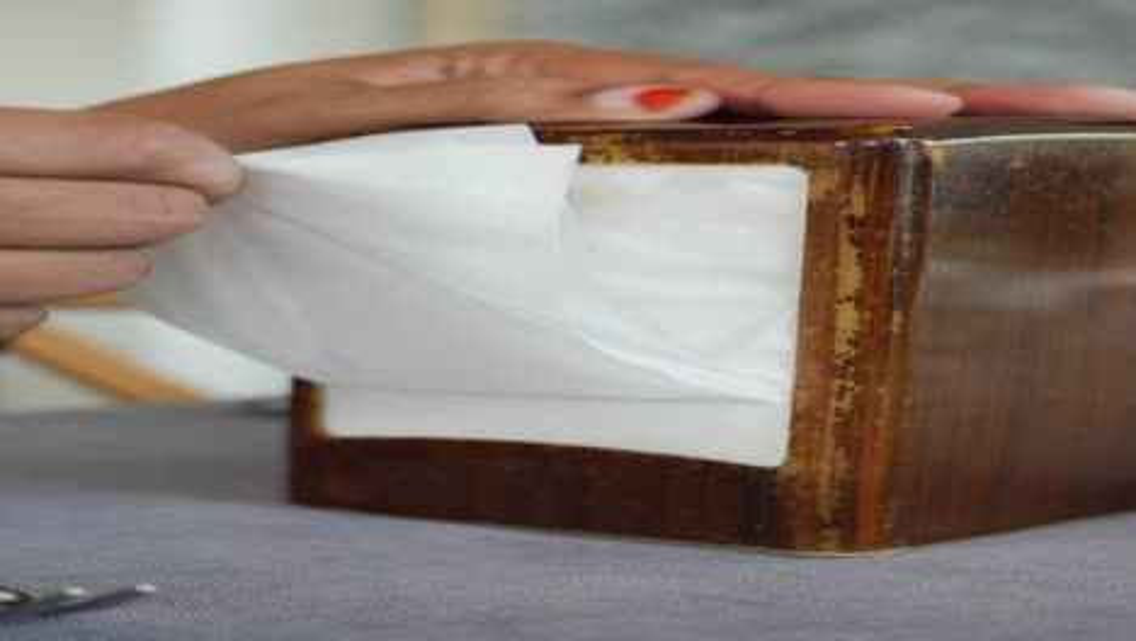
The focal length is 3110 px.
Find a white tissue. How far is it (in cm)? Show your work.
Pixel: (501, 273)
Opposite edges: (156, 253), (797, 287)
Size in pixels = sqrt((797 - 156)**2 + (287 - 253)**2) = 642 px
True size ~ 13.5 cm
Distance = focal length * true size / size in pixels = 3110 * 13.5 / 642 = 65.4 cm
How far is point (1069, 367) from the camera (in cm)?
68.3
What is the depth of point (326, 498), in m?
0.711
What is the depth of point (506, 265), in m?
0.648
